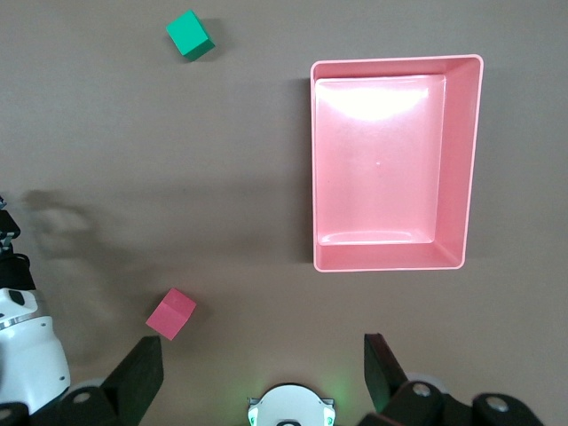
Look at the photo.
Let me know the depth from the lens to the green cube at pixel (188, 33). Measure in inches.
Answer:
20.5 in.
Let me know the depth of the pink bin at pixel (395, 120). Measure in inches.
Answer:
23.2 in.
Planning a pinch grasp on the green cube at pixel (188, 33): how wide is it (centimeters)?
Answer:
5.1 cm.
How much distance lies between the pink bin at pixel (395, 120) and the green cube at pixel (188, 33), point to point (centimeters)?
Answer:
36.3 cm.
